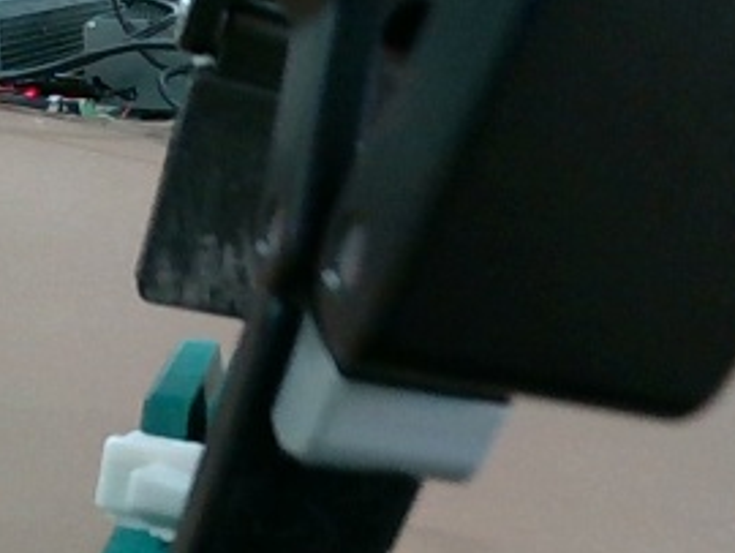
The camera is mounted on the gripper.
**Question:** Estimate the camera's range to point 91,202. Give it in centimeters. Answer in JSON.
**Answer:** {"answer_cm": 46.4}

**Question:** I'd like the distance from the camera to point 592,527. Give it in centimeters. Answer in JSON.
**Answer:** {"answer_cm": 23.5}

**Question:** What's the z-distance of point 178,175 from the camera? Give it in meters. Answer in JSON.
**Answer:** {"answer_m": 0.163}

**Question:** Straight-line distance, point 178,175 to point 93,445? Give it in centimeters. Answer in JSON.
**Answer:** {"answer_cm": 11.5}

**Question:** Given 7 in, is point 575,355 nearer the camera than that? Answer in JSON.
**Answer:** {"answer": true}

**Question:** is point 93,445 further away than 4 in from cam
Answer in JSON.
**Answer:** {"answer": true}

